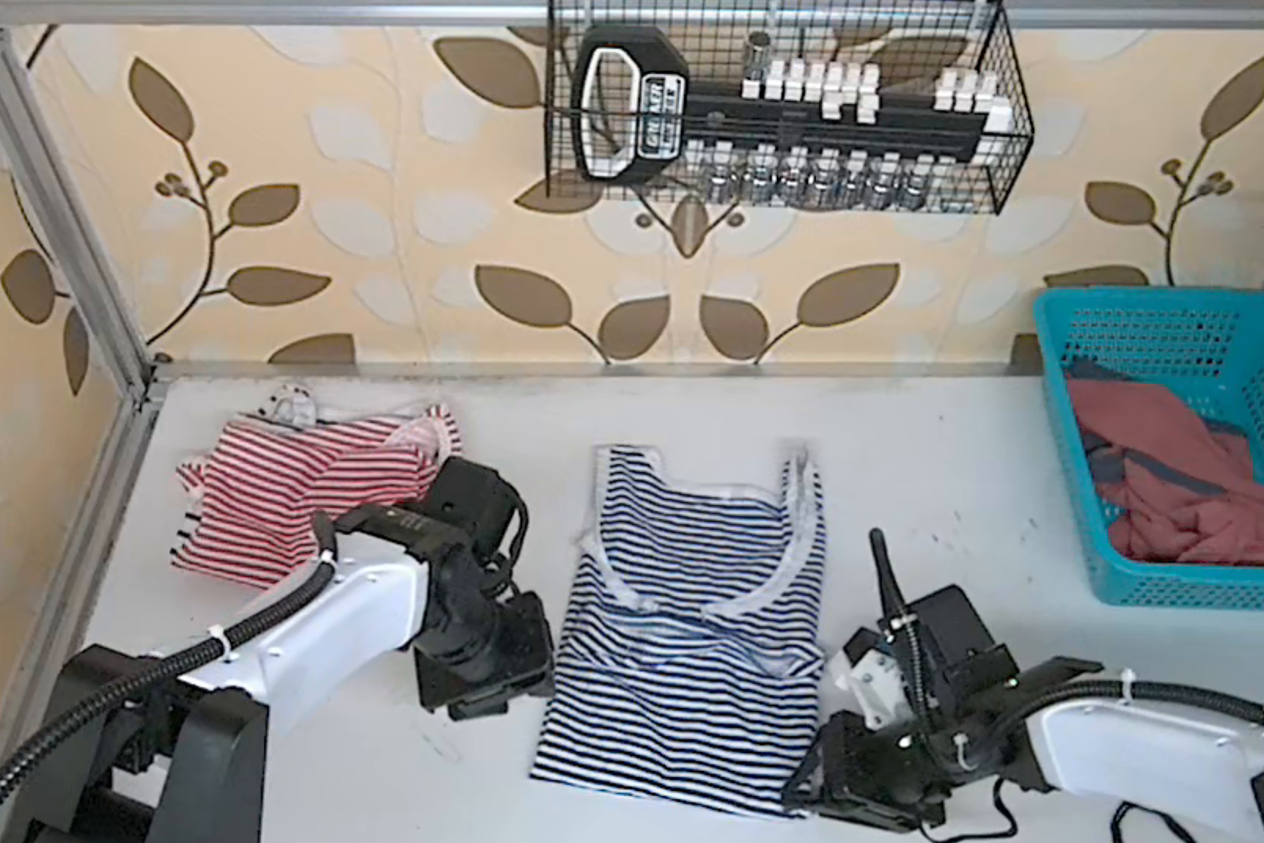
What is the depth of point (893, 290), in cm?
118.9
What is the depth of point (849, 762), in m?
0.822
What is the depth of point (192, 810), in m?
0.479
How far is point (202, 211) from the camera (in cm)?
111.5
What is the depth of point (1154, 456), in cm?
112.4
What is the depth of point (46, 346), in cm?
112.7
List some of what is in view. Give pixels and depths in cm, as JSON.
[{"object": "black socket tool set", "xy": [793, 134], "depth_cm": 85.4}, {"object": "teal plastic laundry basket", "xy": [1220, 455], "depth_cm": 113.1}, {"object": "pink red garment", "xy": [1250, 522], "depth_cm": 102.5}]
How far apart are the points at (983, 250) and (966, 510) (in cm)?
26.2
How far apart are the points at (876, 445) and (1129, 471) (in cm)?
24.2
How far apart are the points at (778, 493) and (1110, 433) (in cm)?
33.8
